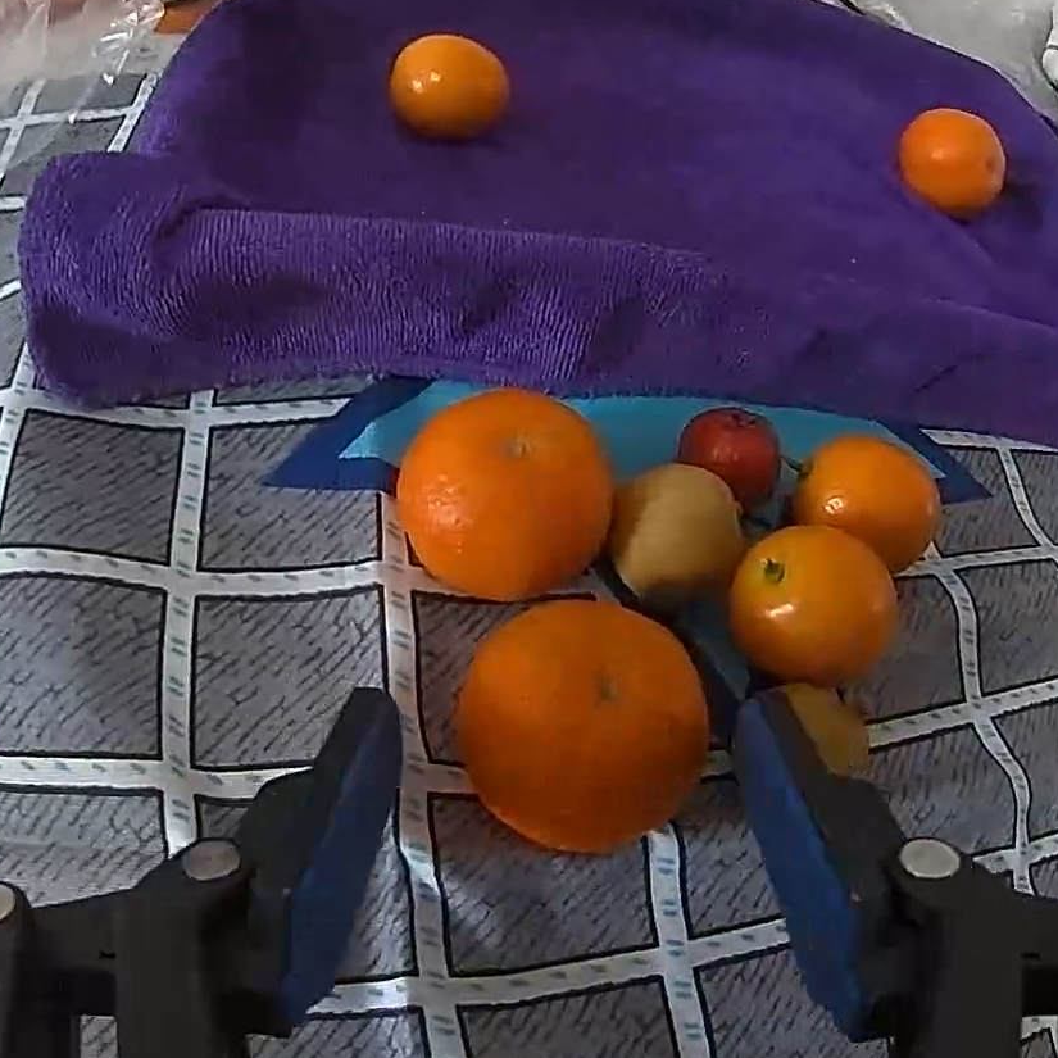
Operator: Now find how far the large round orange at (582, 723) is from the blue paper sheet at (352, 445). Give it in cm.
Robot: About 7.8 centimetres.
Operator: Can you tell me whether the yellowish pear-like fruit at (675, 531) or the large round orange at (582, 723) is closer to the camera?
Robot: The large round orange.
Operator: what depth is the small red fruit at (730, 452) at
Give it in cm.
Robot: About 15.9 centimetres.
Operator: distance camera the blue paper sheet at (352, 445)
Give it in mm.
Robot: About 157 millimetres.
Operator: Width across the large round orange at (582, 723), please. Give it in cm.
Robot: About 4.0 centimetres.
